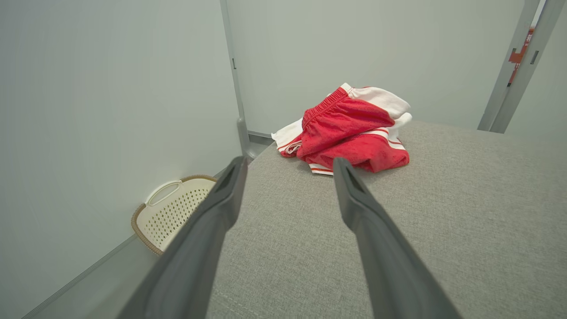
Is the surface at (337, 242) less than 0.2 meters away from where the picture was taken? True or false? false
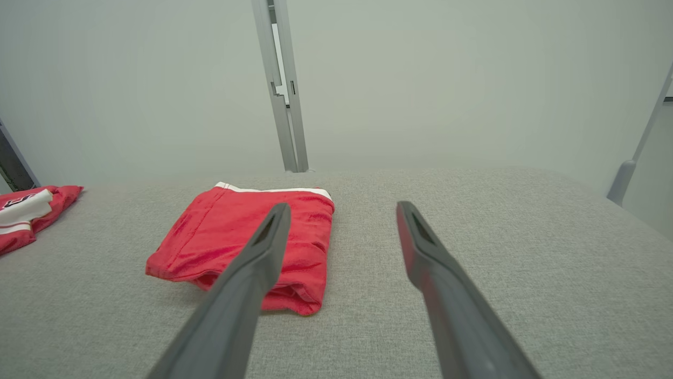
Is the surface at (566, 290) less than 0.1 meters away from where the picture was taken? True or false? false
